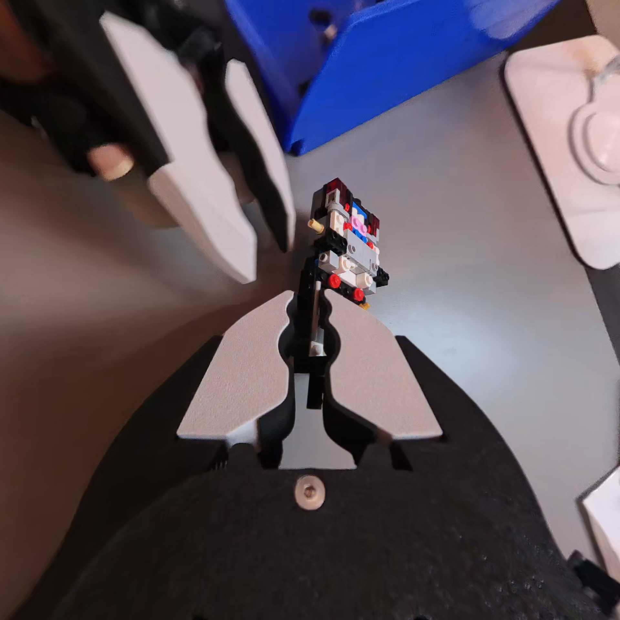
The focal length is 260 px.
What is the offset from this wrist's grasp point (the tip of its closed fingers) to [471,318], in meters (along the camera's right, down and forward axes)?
(0.138, 0.016, 0.077)

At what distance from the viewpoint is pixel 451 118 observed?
23.4 cm

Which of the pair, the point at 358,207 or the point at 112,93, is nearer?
the point at 112,93

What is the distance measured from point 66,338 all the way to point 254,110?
0.170m

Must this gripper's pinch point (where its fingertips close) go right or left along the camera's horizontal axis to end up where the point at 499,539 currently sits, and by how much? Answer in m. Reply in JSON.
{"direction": "right", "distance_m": 0.032}

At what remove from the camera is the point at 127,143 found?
0.287 feet

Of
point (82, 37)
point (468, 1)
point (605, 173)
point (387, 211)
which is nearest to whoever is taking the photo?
point (82, 37)

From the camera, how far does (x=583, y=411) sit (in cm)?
23.8

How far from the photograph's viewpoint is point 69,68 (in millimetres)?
73

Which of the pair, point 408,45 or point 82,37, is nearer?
point 82,37

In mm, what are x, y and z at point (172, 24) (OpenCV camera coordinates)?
(-53, -110, 100)

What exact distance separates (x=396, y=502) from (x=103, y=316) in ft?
0.618

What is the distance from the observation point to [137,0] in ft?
0.280

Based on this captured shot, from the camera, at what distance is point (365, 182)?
0.692 feet

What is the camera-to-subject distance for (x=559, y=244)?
9.79 inches

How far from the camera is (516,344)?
0.750 feet

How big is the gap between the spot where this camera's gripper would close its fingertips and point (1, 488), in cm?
20.3

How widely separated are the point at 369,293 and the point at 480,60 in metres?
0.258

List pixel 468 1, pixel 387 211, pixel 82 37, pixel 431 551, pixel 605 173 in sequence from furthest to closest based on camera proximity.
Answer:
pixel 605 173
pixel 387 211
pixel 468 1
pixel 82 37
pixel 431 551

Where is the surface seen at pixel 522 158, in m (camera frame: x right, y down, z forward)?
(0.203, -0.144, 0.248)

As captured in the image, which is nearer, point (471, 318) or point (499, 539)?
point (499, 539)

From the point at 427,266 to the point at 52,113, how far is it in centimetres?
22.5

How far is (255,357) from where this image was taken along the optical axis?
0.086 meters

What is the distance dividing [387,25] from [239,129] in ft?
0.259

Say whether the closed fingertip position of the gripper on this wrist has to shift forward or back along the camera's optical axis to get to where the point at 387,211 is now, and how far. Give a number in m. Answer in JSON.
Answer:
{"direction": "forward", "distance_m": 0.068}

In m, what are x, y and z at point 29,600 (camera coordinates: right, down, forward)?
(-0.044, 0.046, 0.041)

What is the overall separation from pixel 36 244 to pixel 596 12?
58.2 cm
